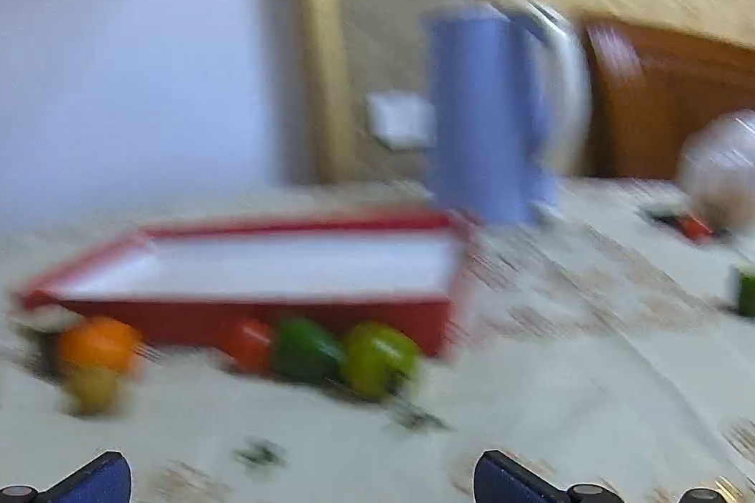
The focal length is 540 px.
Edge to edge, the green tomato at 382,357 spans 0.033m.
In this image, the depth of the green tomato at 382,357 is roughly 0.228m.
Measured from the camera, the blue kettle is 0.469m away.
